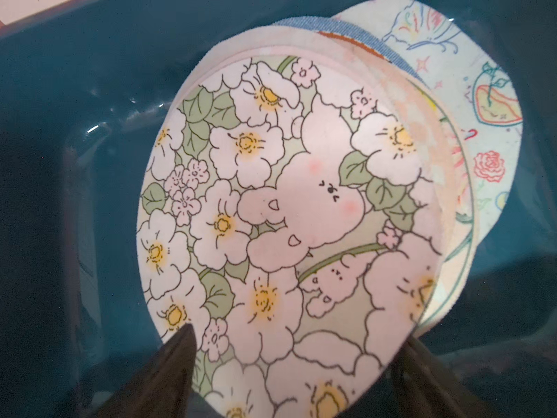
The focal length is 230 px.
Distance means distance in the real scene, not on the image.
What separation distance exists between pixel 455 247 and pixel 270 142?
0.391 feet

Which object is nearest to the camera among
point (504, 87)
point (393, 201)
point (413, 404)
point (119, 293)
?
point (413, 404)

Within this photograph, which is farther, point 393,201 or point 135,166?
point 135,166

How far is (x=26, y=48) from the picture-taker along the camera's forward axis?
0.449ft

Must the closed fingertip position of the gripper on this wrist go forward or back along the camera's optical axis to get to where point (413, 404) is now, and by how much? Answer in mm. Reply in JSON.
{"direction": "back", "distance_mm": 18}

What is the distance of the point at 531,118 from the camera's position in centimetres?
13.8

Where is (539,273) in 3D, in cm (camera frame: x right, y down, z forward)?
(15.6, 3.6, 13.3)

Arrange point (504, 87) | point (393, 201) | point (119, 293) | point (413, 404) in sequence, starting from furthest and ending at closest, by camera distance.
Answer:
point (119, 293)
point (504, 87)
point (393, 201)
point (413, 404)

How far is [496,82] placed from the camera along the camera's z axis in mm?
143

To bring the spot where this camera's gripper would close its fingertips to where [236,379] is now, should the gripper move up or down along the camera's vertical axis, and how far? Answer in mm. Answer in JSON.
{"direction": "down", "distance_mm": 39}

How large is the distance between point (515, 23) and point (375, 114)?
108mm

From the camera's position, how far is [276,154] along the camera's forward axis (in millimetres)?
134

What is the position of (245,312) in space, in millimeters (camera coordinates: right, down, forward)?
(-18, 54, 132)

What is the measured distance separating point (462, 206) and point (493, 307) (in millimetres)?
62

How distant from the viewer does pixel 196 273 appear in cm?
14.1

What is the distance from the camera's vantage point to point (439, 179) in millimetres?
121

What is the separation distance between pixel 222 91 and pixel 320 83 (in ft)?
0.198

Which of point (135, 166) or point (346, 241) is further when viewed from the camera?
point (135, 166)

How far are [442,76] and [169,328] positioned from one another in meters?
0.232

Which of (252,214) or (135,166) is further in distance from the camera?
(135,166)

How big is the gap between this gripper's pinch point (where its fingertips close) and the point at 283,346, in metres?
0.037

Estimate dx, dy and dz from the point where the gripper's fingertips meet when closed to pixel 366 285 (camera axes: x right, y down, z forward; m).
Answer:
(0.041, -0.012, 0.024)

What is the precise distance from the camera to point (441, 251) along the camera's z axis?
11.6cm

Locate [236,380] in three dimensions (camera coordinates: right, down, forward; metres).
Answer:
(-0.023, 0.088, 0.131)

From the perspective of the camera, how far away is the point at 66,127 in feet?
0.572

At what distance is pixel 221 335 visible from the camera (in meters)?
0.135

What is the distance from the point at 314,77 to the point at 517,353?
190 millimetres
